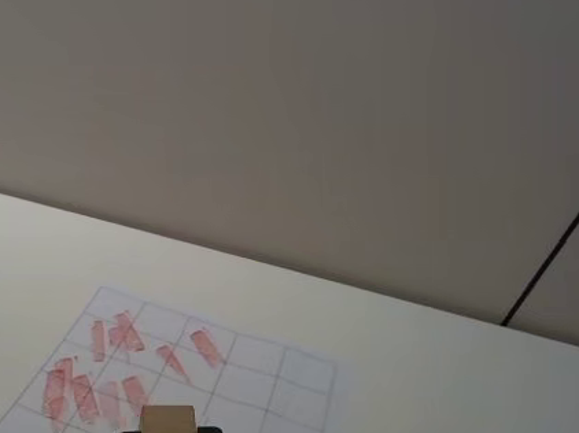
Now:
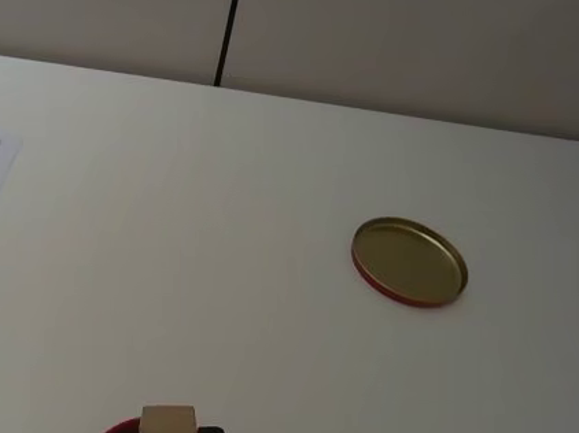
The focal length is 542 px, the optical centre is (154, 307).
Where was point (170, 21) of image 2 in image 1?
[479, 271]
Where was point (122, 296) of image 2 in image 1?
out of view
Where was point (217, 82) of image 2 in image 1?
[505, 322]
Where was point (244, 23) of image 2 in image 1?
[550, 283]
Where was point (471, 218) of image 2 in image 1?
out of view
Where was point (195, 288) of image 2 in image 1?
out of view
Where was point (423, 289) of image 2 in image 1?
out of view
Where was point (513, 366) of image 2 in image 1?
out of view
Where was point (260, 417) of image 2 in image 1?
out of view
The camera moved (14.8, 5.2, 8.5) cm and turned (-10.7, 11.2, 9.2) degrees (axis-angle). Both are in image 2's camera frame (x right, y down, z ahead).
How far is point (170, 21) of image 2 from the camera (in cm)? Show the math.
Same point in image 1: (479, 271)
Lens distortion: small
With the camera's turn undone = (479, 271) rotated by (10.7, -11.2, -9.2) degrees = (341, 134)
Shift in x = 341 − 170 = 171 px
Pixels from centre = 341 − 154 = 187 px
Depth = (focal length × move right − pixels from centre × move ahead) ÷ shift = (542 × 14.8 − 187 × 8.5) ÷ 171 = (8021.6 − 1589.5) ÷ 171 = 6432.1 ÷ 171 = 37.6 cm
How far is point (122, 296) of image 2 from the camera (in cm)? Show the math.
Same point in image 1: out of view, so can't triangulate
Estimated depth ≈ 27.6 cm
